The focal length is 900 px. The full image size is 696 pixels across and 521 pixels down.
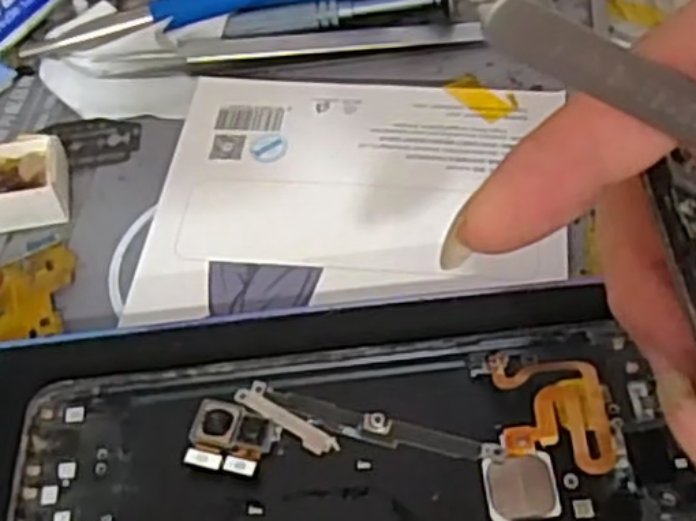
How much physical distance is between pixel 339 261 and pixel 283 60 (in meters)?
0.086

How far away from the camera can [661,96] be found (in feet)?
0.471

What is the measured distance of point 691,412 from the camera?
0.142m

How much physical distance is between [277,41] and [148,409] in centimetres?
13.9

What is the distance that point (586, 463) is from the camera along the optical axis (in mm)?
192

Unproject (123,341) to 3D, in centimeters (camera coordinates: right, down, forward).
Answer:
(-5.6, 2.0, 22.6)

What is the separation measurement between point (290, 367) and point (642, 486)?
85 mm

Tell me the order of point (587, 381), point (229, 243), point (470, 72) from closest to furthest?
1. point (587, 381)
2. point (229, 243)
3. point (470, 72)

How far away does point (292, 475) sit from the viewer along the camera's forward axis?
0.685 ft

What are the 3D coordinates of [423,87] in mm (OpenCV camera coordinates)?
(24, -56, 289)

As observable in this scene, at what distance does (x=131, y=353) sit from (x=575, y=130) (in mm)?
126

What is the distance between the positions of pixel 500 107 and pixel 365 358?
0.335 feet

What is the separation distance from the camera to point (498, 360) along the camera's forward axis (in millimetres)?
216

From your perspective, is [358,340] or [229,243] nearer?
[358,340]

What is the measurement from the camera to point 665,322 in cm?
16.0

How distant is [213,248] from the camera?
0.256 metres

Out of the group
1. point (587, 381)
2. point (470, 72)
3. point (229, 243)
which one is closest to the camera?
point (587, 381)

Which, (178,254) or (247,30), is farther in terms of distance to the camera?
(247,30)

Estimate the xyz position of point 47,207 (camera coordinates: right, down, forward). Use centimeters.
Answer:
(-8.9, -1.6, 26.7)

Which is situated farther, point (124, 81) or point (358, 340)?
point (124, 81)

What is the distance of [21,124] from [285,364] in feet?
0.463

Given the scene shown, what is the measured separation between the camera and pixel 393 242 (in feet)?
0.828

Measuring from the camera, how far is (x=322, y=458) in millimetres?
210
